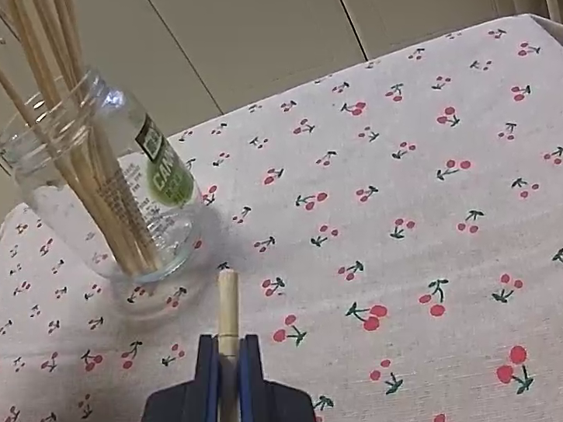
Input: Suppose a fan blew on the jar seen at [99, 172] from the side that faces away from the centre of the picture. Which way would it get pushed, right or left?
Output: right
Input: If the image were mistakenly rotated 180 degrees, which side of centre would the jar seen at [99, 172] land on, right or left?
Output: right
